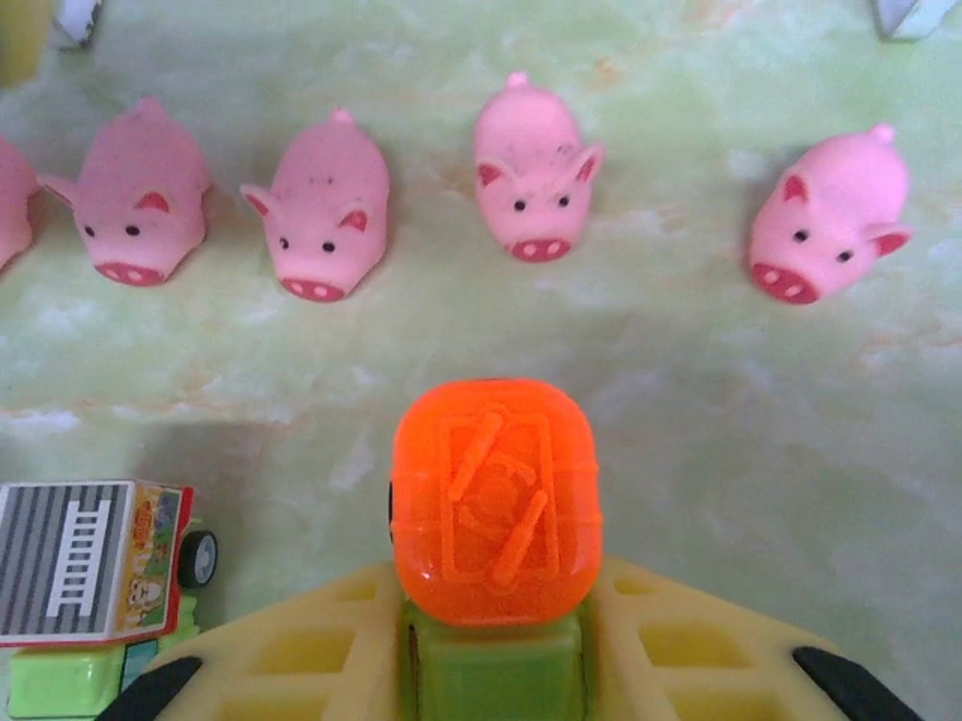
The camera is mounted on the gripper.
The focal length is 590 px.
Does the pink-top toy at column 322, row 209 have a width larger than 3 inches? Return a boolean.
false

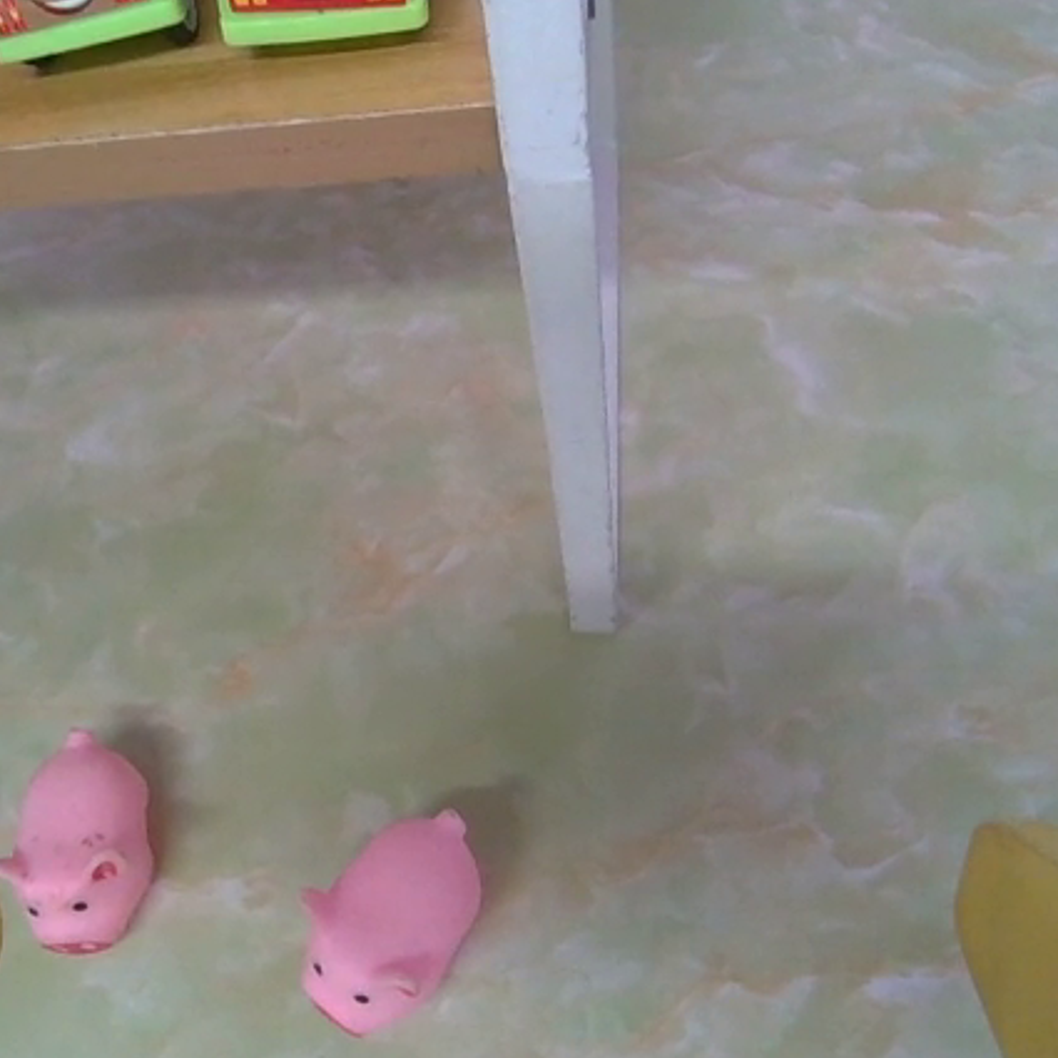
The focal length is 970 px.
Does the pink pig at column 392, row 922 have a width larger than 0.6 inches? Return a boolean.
true

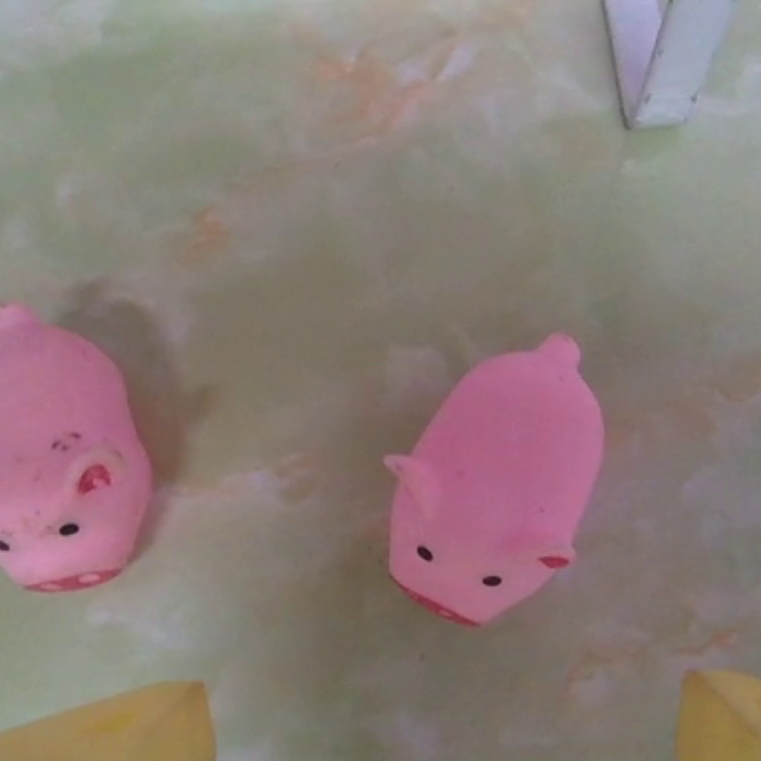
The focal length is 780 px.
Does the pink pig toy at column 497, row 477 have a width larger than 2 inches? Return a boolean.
false

